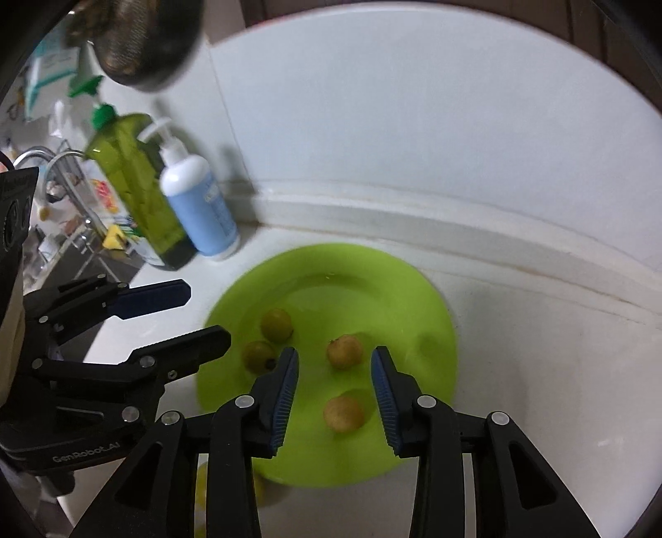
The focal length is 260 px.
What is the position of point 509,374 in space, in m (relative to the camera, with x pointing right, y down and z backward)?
(0.151, 0.078, -0.173)

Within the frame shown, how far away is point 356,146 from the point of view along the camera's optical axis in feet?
0.726

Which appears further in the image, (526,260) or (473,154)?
(526,260)

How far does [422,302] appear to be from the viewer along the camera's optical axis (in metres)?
0.209

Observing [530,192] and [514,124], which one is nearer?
[514,124]

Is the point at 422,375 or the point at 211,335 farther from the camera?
the point at 422,375

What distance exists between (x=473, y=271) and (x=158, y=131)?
0.355m

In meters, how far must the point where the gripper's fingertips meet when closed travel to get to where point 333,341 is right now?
0.062

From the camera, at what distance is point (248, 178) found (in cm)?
29.7

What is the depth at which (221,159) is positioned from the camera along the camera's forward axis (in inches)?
11.13

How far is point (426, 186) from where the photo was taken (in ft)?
0.752

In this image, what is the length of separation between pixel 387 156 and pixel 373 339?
170 millimetres

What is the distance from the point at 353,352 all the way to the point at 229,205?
0.893ft

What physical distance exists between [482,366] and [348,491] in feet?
0.483

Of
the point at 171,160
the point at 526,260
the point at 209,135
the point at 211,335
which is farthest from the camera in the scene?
the point at 209,135

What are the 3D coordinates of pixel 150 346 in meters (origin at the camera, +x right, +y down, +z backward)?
(-0.082, 0.028, -0.090)

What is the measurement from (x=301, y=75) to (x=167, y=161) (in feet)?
0.522

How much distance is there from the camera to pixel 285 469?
14.0 cm

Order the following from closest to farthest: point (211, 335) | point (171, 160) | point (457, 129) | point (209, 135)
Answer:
point (211, 335), point (457, 129), point (171, 160), point (209, 135)

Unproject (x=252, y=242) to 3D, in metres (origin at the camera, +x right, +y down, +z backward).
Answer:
(-0.106, -0.054, -0.317)

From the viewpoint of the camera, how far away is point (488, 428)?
6.1 cm

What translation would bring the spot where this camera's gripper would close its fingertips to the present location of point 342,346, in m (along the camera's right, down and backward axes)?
(0.005, 0.009, -0.055)

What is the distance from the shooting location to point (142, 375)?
0.239ft

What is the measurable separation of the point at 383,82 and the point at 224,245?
247 millimetres

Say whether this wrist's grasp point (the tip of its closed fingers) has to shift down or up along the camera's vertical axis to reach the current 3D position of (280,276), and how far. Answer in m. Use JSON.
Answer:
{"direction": "up", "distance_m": 0.044}

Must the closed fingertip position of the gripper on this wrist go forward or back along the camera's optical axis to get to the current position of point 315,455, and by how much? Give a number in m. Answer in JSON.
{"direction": "forward", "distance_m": 0.021}

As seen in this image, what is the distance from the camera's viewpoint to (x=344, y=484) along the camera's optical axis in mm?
129
